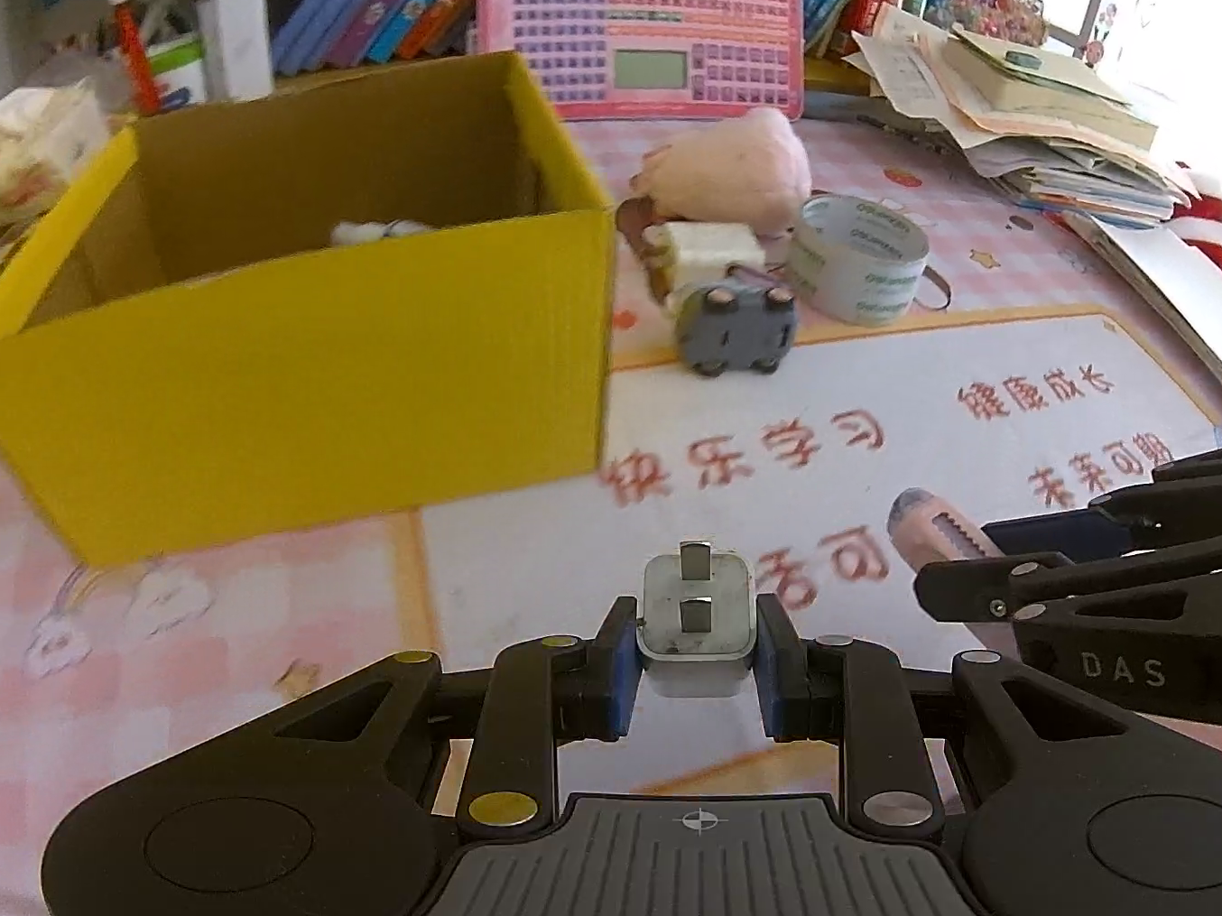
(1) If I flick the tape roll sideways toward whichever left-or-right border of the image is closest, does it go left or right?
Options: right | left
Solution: right
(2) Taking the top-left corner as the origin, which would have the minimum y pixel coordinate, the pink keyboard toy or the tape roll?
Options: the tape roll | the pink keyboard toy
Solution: the pink keyboard toy
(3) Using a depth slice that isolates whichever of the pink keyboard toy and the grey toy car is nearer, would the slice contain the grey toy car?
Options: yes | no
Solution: yes
